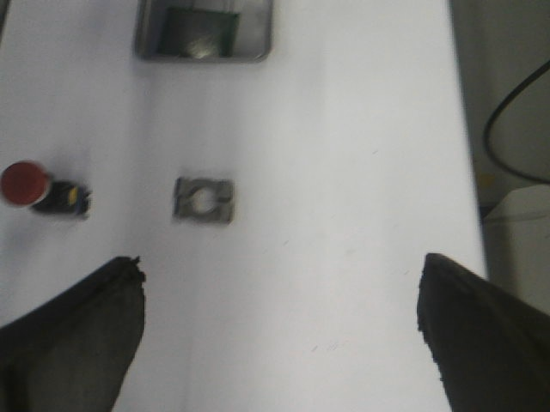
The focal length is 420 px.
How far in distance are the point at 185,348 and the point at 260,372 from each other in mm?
66

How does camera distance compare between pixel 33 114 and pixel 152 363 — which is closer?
pixel 152 363

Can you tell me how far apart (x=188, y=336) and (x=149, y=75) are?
0.26 metres

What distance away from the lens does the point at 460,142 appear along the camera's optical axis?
38.3cm

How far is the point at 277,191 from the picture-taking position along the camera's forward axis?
38.8 cm

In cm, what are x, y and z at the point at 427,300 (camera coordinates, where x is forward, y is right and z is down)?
(10.5, 3.7, 2.8)

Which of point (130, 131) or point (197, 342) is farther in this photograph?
point (130, 131)

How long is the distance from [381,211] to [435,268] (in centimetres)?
27.8

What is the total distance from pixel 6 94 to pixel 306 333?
1.273 feet

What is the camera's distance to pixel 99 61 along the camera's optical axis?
447mm

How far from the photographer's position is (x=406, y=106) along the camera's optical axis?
1.310 ft

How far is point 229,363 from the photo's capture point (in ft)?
1.14

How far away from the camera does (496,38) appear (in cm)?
122.6

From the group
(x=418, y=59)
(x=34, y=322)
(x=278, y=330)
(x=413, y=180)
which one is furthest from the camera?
(x=418, y=59)

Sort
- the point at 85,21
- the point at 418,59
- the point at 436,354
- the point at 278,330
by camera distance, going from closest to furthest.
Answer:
1. the point at 436,354
2. the point at 278,330
3. the point at 418,59
4. the point at 85,21

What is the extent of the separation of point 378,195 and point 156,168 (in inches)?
8.25

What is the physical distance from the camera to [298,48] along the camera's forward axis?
1.413 ft

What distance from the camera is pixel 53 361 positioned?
0.07 meters

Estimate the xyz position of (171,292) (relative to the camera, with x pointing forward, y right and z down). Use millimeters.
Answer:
(370, -91, 92)

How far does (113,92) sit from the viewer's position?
435 mm

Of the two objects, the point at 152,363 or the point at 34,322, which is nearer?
the point at 34,322

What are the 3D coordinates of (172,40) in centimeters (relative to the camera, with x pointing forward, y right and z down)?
(44.3, -10.8, -15.3)

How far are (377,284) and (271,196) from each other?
0.394 feet
